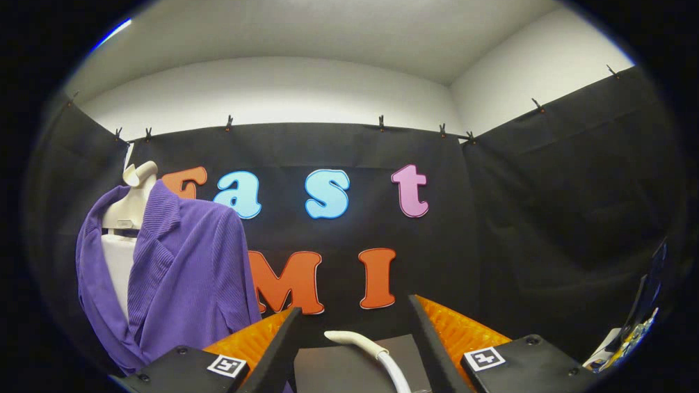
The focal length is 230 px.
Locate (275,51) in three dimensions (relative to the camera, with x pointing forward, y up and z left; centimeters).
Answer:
(146.0, 140.8, 62.8)

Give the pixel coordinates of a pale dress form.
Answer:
[131, 206]

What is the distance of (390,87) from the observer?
165.8 centimetres

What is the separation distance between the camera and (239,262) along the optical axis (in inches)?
11.77

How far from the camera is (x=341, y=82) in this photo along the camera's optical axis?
153.5cm

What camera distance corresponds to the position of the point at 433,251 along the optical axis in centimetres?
98.6

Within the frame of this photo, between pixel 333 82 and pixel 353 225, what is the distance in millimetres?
1260

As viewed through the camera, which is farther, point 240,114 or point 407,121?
point 407,121

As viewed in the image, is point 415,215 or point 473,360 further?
point 415,215

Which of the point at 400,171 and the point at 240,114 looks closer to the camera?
the point at 400,171

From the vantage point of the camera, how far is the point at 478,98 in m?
1.552

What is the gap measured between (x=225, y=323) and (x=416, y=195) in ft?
3.225

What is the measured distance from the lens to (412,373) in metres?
0.346

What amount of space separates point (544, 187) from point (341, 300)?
111.3cm

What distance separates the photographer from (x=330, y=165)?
1.036 metres

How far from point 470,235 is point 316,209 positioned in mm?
788

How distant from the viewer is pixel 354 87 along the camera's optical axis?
154.4 centimetres

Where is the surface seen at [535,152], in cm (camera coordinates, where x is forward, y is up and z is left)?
(84.0, 28.1, -91.8)

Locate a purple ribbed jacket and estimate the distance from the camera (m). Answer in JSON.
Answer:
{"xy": [185, 276], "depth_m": 0.241}

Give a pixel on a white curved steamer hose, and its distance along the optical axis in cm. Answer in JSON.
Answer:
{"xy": [394, 373], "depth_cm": 32.9}
